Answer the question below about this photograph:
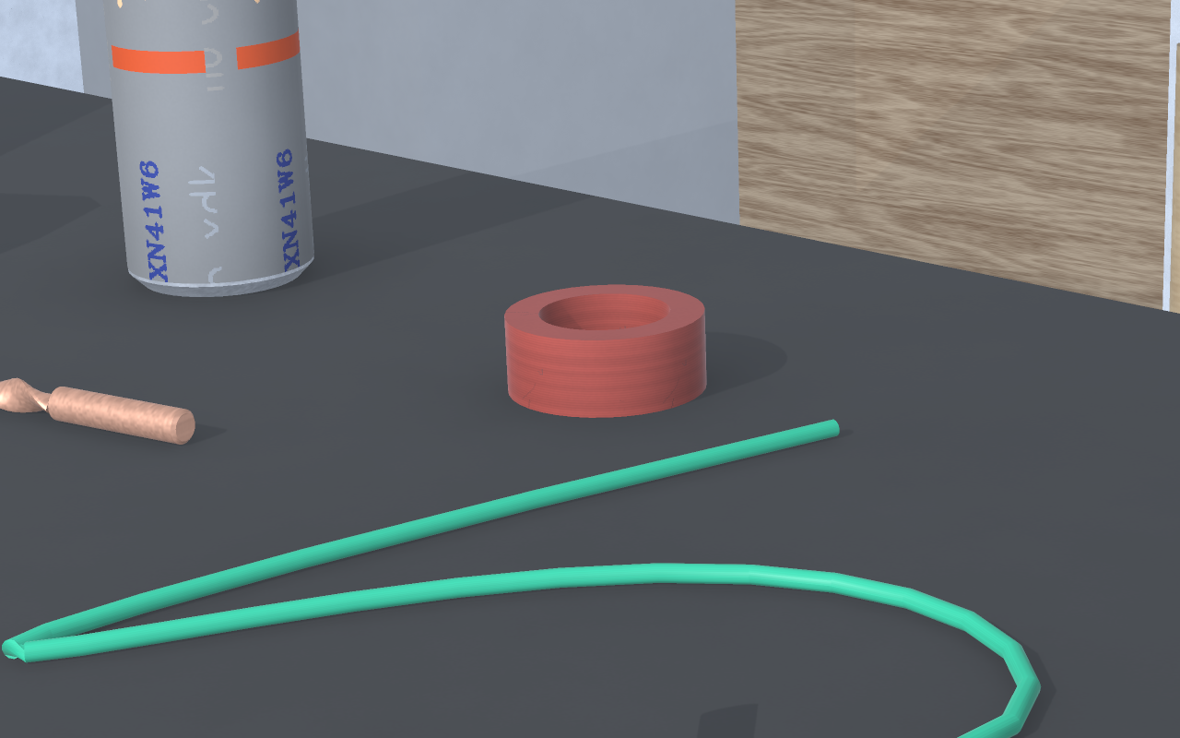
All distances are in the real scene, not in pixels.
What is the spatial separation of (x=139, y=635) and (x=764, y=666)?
0.118m

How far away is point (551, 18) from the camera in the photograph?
10.746 ft

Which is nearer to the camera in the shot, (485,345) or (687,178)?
(485,345)

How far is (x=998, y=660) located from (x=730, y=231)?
32.3cm

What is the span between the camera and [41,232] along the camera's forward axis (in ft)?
2.697

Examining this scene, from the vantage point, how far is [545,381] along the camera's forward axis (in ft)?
2.064

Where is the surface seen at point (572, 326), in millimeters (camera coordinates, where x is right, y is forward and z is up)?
(-4, 659, 11)

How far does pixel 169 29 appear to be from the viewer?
0.716m

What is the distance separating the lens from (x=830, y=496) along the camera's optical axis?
0.569 m

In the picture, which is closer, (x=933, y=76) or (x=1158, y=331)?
(x=1158, y=331)

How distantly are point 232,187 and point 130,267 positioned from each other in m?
0.044

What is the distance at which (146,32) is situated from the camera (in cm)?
71.9

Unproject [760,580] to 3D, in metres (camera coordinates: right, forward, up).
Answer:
(0.033, 0.520, -0.041)

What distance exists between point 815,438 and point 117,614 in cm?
17.0

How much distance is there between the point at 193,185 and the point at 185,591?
227 millimetres

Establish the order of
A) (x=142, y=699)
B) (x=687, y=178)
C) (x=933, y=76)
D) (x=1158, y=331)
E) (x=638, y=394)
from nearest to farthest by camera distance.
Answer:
(x=142, y=699)
(x=638, y=394)
(x=1158, y=331)
(x=687, y=178)
(x=933, y=76)

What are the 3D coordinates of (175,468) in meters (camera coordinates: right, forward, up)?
(-0.094, 0.603, -0.022)

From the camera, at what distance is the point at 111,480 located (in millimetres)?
597

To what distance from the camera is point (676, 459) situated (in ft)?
1.918

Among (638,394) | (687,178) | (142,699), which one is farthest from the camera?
(687,178)

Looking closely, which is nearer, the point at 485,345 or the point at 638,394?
the point at 638,394

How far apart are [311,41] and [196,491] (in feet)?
8.985

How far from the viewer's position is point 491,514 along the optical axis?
1.841ft
